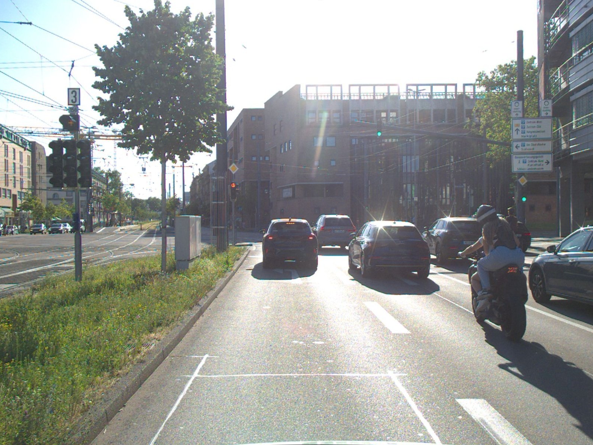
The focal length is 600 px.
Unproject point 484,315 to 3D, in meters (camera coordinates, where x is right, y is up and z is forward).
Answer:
(2.56, -1.21, 8.07)

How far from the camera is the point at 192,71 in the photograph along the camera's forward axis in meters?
12.8

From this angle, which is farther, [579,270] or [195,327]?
[579,270]

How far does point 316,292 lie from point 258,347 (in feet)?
16.6

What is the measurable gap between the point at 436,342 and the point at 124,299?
5.10 metres

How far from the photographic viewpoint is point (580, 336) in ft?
25.7

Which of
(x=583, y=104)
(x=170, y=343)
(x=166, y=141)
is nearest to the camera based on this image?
(x=170, y=343)

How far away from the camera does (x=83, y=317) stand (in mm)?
7967

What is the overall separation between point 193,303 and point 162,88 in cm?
498

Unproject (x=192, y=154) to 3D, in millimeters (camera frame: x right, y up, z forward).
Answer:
(-2378, 1469, 13757)

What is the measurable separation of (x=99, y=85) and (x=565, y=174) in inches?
1317

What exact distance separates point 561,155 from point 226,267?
28345 mm

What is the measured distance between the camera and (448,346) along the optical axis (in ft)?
23.5

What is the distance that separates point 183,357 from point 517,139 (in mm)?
30395

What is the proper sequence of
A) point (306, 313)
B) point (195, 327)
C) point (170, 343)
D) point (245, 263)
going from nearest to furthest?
point (170, 343) < point (195, 327) < point (306, 313) < point (245, 263)

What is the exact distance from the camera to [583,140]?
29829 millimetres

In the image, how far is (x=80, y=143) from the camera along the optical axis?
579 inches

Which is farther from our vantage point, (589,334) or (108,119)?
(108,119)

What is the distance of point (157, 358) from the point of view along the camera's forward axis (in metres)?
6.12

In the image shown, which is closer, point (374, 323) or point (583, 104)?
point (374, 323)

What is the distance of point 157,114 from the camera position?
42.2 feet

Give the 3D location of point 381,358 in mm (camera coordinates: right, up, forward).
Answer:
(944, -1432, 6592)

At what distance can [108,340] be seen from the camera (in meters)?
6.52
